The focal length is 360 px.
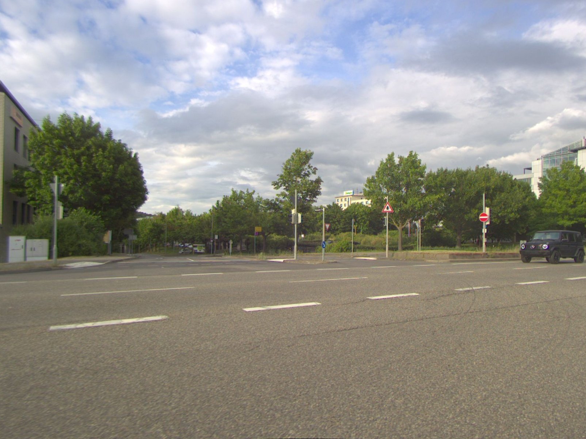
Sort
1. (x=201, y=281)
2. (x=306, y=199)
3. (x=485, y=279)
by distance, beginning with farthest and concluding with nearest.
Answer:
(x=306, y=199) → (x=485, y=279) → (x=201, y=281)

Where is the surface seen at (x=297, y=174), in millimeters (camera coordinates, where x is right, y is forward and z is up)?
(690, 49153, 5865)

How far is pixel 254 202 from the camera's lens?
55.0 m

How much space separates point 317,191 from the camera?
49.1 meters

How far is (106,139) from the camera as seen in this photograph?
33.8 meters

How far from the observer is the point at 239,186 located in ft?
222

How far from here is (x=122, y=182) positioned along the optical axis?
33.9 metres

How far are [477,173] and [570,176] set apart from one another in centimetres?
1618

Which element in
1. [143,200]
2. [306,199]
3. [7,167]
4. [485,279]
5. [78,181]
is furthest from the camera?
[306,199]

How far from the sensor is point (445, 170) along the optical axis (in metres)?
43.6

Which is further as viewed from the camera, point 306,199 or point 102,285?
point 306,199

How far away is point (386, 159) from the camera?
3992 cm

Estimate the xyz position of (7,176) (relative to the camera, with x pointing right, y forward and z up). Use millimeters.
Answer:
(-25612, 33489, 3716)

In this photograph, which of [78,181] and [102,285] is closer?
[102,285]

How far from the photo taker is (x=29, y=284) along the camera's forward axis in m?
9.88

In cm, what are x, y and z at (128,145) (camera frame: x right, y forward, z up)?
(-1764, 3948, 762)

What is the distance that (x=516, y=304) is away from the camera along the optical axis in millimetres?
6939

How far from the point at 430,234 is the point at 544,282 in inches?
1606

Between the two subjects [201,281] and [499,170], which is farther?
[499,170]

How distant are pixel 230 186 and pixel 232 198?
307 centimetres

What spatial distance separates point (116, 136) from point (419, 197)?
106 feet

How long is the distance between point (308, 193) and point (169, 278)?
38.0 meters

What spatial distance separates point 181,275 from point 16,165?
35.5 meters
